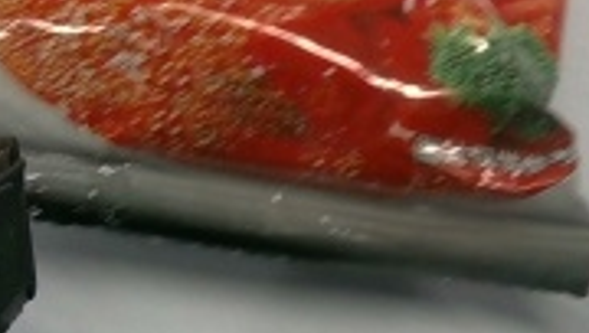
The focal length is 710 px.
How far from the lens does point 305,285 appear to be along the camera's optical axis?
13.3 centimetres

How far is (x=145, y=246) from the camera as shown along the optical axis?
5.57 inches

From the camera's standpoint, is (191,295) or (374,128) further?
(191,295)

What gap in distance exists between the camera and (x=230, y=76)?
105mm

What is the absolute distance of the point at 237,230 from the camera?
0.367 feet

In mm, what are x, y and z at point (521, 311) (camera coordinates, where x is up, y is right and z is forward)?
(-25, 40, 125)

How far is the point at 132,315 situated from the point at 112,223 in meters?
0.028

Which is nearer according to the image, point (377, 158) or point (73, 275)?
point (377, 158)

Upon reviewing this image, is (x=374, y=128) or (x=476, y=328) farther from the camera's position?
(x=476, y=328)

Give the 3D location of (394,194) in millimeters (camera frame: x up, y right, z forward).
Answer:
(-4, 15, 106)

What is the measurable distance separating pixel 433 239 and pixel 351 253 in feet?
0.041

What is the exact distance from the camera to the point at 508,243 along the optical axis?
0.344 ft

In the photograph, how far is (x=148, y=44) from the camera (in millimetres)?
108

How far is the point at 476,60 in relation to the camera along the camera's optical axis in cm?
10.0

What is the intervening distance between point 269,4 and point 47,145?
0.138ft

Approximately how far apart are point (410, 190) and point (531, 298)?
38 millimetres

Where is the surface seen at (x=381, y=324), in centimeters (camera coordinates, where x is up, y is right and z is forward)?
(-2.8, 1.5, 12.8)

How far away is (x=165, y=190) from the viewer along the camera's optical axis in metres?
0.112

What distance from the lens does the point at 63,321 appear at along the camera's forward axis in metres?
0.138

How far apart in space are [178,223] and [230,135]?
17 mm

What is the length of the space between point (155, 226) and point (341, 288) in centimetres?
3.7
